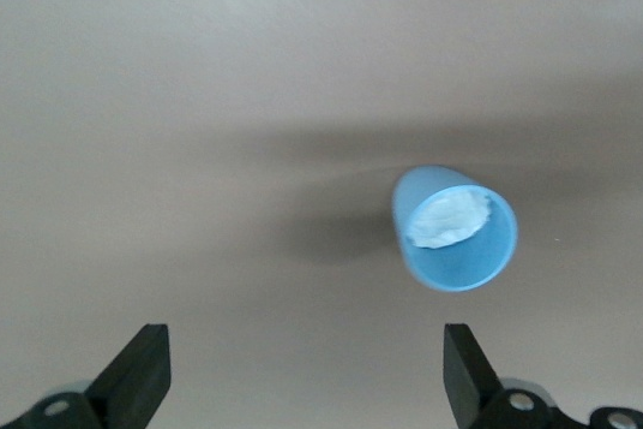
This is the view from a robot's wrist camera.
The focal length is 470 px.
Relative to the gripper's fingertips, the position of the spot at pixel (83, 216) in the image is higher.
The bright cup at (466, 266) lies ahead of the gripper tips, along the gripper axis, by 19 cm.
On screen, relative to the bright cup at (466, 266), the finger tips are lower.
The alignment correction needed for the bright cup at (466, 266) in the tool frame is 11 cm to the right and 4 cm down.
